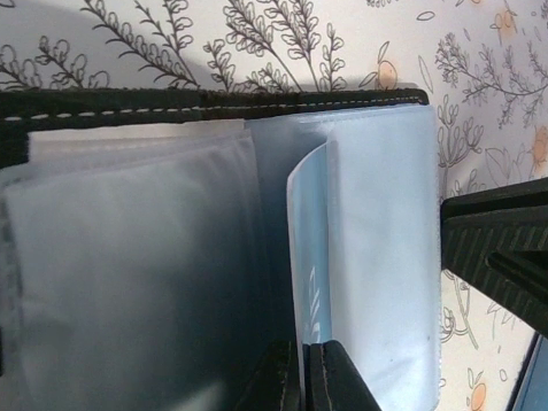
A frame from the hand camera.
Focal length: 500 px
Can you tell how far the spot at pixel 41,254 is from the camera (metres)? 0.080 m
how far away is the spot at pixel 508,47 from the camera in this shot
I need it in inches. 7.8 in
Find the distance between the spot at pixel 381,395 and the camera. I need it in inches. 5.3 in
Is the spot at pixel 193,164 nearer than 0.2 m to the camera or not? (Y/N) Y
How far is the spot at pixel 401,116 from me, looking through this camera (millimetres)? 131 mm
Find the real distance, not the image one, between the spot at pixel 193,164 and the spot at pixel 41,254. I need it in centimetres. 3.1 cm
